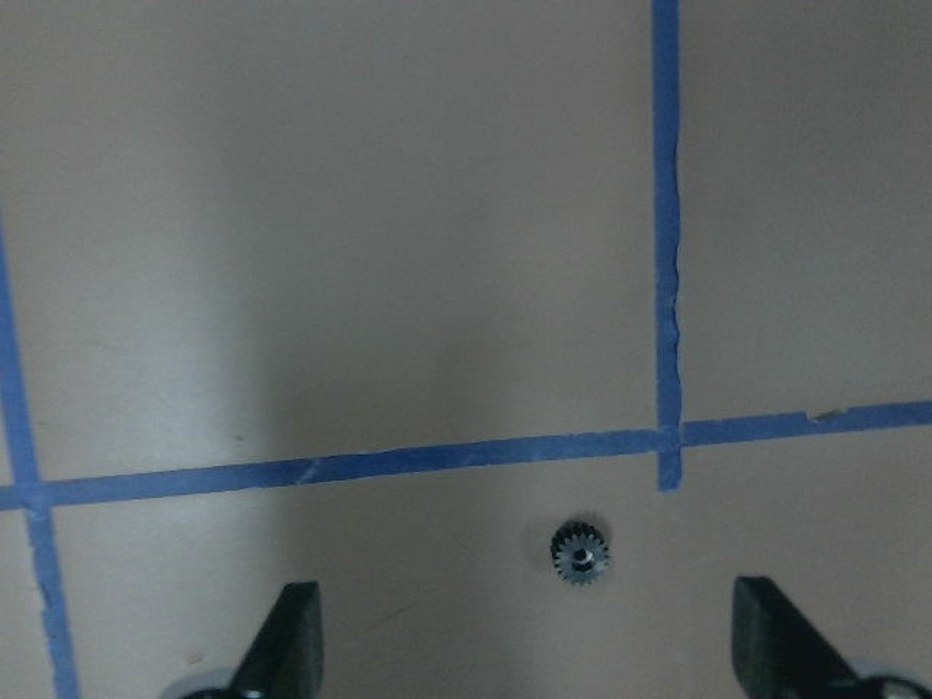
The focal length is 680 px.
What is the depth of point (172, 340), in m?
0.25
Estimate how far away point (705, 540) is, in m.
0.27
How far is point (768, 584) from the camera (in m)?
0.14
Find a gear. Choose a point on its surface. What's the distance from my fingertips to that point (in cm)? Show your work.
Where the fingertips would meet: at (522, 594), depth ≈ 16.0 cm
Gear: at (577, 546), depth ≈ 26.3 cm
Forward = object depth − fingertip depth = 26.3 − 16.0 = 10.3 cm
Right of the fingertips ≈ 2.9 cm
Down from the fingertips ≈ 1.8 cm
Straight-line distance = √(forward² + right² + down²) = √(10.3² + 2.9² + 1.8²) = 10.9 cm
